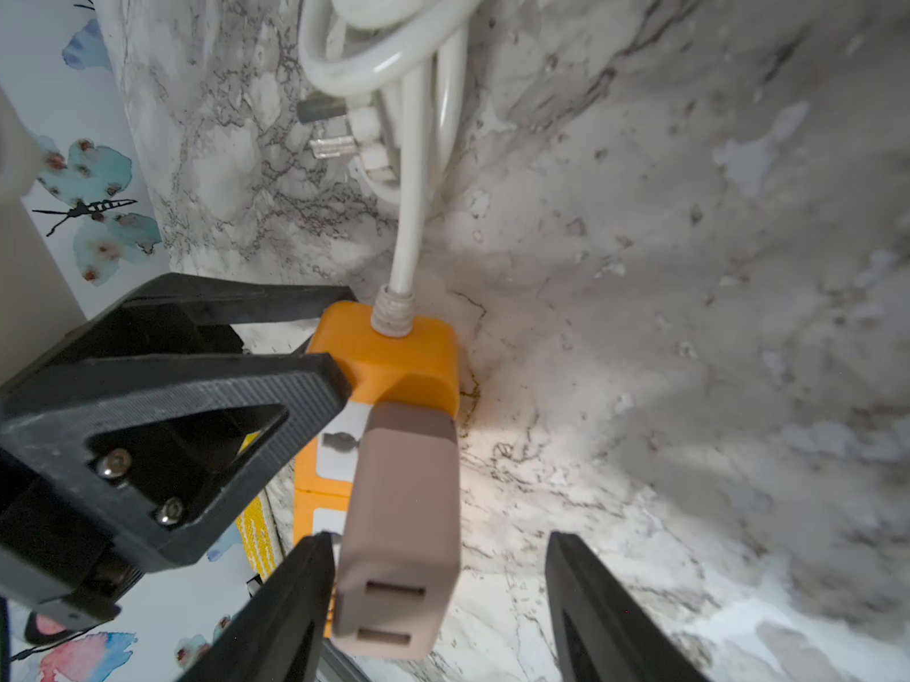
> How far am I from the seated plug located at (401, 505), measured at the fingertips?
20 millimeters
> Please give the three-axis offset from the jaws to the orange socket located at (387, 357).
left: 13 millimeters, up: 34 millimeters and forward: 35 millimeters
